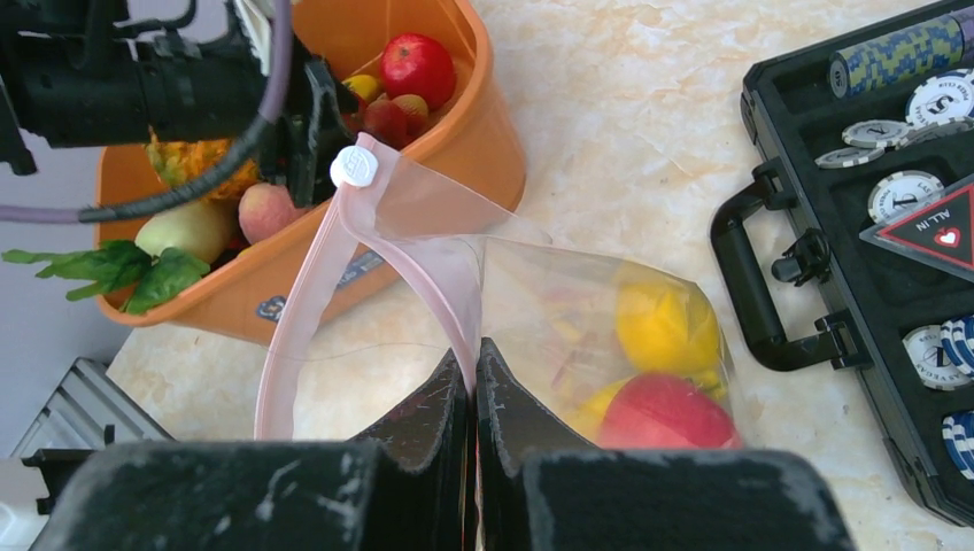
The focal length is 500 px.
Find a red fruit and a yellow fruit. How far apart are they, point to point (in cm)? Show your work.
Red fruit: pixel (417, 71), depth ≈ 49.1 cm
Yellow fruit: pixel (366, 85), depth ≈ 51.5 cm
Offset across the image ≈ 5.6 cm
Depth offset = 51.5 - 49.1 = 2.4 cm
Distance = √(offset across the image² + depth offset²) = √(5.6² + 2.4²) = 6.1 cm
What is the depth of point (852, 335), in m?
0.30
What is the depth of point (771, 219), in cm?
39.4
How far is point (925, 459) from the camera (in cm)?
26.9
